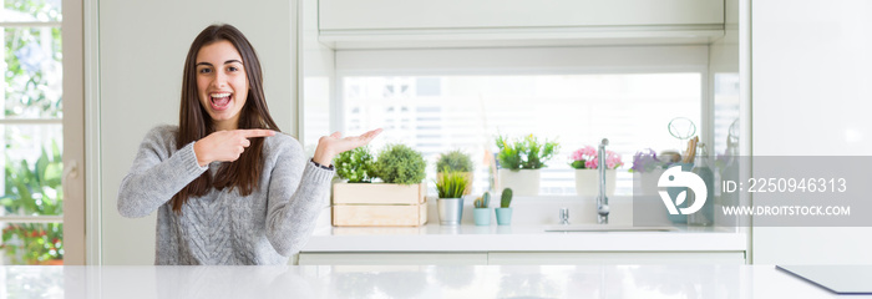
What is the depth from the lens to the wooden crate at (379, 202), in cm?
273.2
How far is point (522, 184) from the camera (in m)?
3.064
